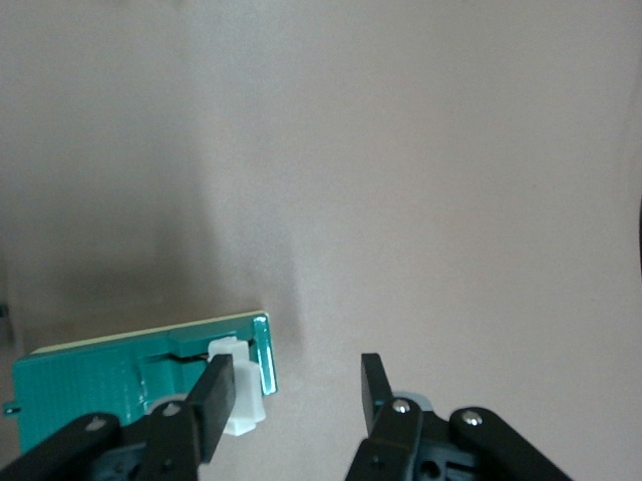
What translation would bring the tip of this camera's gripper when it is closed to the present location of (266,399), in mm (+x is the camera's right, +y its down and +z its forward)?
(-24, 35, 70)

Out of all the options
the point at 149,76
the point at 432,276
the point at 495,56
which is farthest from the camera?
the point at 495,56

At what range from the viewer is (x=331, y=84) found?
257 millimetres

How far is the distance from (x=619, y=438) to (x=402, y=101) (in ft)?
1.038

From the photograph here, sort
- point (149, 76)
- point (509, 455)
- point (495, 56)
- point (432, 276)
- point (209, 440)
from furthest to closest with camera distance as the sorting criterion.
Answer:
point (495, 56) → point (432, 276) → point (149, 76) → point (209, 440) → point (509, 455)

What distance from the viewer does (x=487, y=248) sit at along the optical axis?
28.5 centimetres

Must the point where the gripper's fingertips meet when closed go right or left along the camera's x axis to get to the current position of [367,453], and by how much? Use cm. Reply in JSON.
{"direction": "right", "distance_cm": 2.1}

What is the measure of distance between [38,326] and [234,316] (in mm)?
100

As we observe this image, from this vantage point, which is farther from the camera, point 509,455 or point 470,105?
point 470,105

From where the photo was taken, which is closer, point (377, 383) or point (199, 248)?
point (377, 383)

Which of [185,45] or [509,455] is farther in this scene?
[185,45]

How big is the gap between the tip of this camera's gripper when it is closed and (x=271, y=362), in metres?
0.050

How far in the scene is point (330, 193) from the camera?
25.2 cm

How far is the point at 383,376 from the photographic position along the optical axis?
139mm

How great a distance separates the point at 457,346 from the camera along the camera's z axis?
0.896ft

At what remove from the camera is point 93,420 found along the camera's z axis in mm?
107

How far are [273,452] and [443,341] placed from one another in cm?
13.3

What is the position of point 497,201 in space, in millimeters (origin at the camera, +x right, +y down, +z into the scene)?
(130, -30, 290)

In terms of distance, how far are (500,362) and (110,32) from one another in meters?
0.332

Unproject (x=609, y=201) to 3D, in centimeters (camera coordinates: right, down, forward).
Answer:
(23.9, -3.4, 32.2)

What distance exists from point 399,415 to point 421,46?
0.259 m

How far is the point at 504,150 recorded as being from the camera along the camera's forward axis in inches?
11.58

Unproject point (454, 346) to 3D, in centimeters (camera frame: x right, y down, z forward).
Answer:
(9.2, 7.4, 27.2)

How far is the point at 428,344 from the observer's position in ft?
0.875

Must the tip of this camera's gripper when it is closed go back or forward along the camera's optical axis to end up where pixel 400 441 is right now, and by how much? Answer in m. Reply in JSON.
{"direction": "back", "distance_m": 0.067}

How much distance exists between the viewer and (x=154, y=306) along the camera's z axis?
218 mm

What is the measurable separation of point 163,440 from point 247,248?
0.146 metres
